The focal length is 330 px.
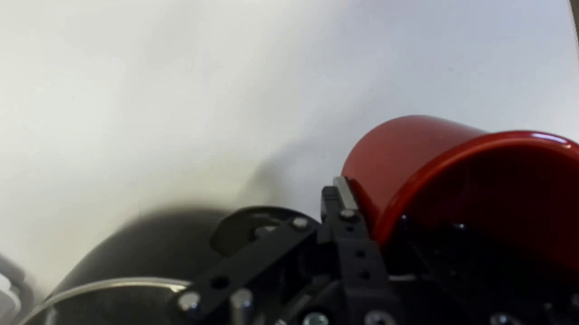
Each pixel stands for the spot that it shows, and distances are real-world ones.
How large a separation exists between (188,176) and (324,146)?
126 millimetres

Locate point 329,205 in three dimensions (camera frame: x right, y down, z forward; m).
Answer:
(0.017, 0.018, 0.139)

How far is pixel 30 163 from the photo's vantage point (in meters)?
0.30

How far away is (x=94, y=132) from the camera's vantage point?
0.955ft

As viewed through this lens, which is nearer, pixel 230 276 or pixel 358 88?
pixel 230 276

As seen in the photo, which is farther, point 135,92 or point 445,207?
point 135,92

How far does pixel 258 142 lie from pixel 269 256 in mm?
192

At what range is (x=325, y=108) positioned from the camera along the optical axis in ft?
0.90

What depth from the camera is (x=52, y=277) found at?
354 mm

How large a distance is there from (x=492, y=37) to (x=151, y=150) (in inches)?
11.53

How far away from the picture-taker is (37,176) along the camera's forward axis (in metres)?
0.31

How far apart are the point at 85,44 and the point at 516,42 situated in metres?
0.34

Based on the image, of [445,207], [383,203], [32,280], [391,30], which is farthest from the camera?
[32,280]

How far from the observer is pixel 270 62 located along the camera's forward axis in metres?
0.26

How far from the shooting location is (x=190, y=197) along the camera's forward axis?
0.31 metres

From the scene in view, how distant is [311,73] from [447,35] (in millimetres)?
106

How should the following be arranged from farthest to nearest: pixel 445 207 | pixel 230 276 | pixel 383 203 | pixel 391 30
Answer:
pixel 391 30 → pixel 445 207 → pixel 383 203 → pixel 230 276

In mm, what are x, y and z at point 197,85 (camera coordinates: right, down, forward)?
(-75, -64, 272)

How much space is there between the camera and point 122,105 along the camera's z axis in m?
0.28

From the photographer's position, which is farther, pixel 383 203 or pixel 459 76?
pixel 459 76

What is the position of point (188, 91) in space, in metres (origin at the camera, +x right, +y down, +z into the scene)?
(-0.083, -0.059, 0.275)

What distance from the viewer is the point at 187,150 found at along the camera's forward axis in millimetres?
294

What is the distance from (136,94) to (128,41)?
42mm
